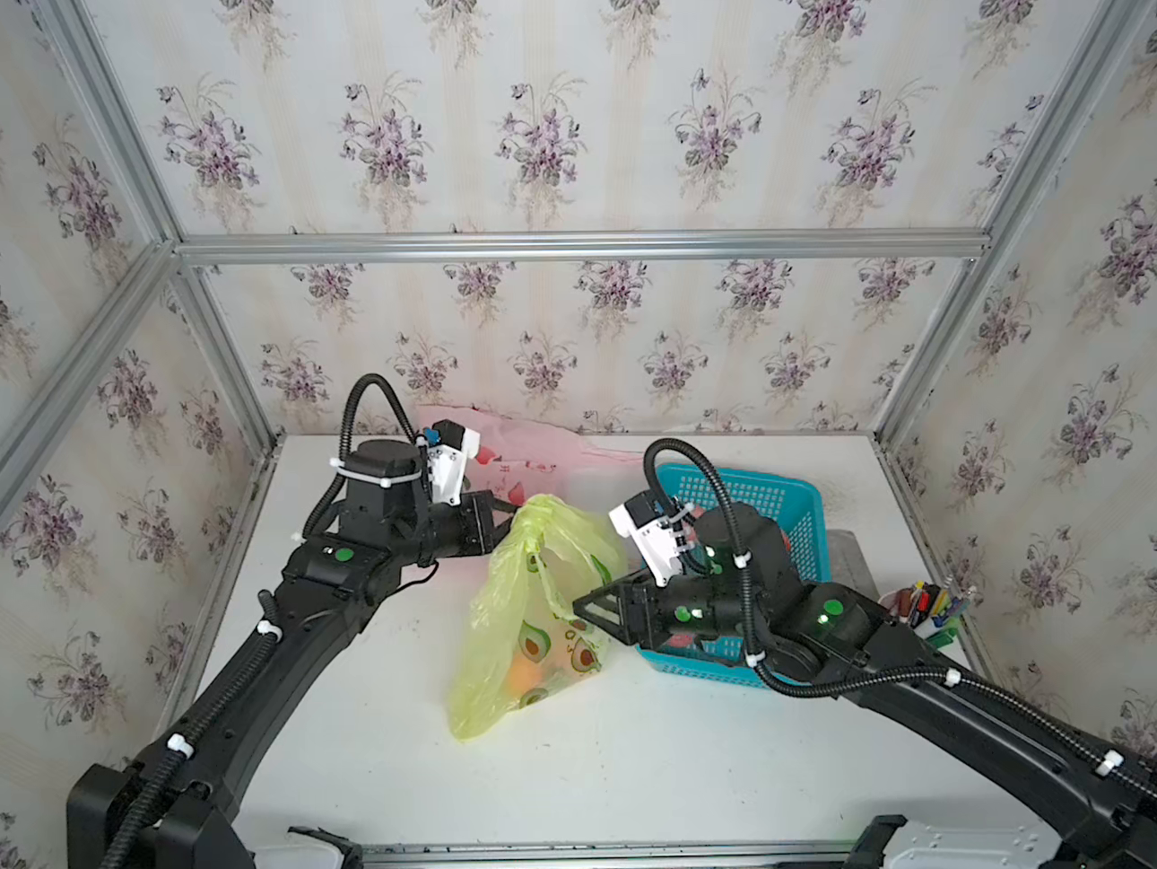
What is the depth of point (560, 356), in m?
1.14
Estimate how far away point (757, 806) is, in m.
0.82
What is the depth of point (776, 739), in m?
0.87
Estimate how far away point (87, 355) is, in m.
0.76
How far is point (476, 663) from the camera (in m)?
0.77
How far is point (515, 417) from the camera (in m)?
1.22
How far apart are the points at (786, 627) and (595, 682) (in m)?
0.42
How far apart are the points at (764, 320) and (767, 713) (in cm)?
62.7
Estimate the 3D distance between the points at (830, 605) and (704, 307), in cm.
67.3
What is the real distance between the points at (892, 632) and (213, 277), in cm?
103.3
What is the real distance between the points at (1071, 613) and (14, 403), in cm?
128.8
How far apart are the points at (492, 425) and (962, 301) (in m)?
0.78
